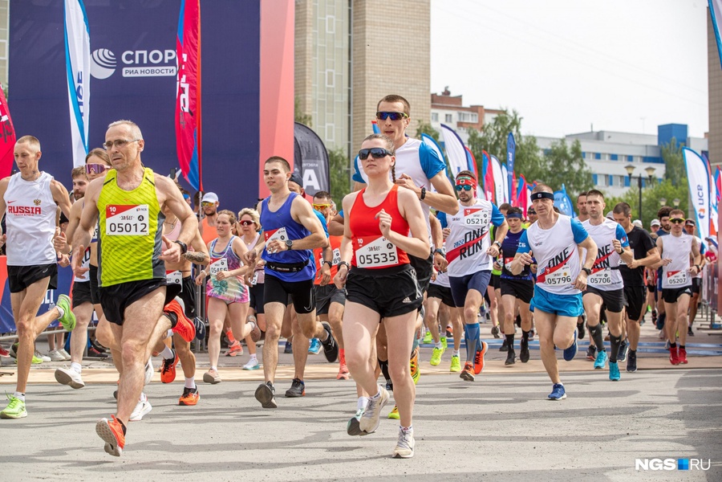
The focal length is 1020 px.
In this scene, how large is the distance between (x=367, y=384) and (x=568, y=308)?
12.9ft

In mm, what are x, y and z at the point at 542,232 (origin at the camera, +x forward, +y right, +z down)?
(10617, 1893, -88)

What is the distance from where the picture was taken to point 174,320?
7773 mm

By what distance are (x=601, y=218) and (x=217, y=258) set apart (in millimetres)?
4858

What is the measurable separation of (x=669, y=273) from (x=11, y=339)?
9.39 metres

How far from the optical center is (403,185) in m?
7.29

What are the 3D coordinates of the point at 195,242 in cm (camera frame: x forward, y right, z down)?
(774, -126, 1)

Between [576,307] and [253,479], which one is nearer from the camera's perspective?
[253,479]

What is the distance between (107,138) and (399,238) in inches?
86.2

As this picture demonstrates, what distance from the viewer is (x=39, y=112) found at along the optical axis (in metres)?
19.0

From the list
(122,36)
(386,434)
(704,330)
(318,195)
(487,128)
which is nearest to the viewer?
(386,434)

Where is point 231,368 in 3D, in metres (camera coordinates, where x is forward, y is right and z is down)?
(13.52, -1.72, 1.69)

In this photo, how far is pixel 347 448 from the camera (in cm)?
677

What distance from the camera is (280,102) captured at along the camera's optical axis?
20.2m

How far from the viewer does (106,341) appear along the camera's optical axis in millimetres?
8789

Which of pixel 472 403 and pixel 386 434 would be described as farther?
pixel 472 403

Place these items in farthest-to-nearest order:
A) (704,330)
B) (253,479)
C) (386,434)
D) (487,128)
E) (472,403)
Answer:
(487,128), (704,330), (472,403), (386,434), (253,479)

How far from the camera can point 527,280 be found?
588 inches

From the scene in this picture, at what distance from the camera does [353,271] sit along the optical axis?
686 centimetres

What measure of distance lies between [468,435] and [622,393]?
3.56 m

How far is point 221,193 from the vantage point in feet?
63.1

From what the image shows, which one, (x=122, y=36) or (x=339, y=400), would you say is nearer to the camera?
(x=339, y=400)

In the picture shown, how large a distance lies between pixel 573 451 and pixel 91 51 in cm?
1488
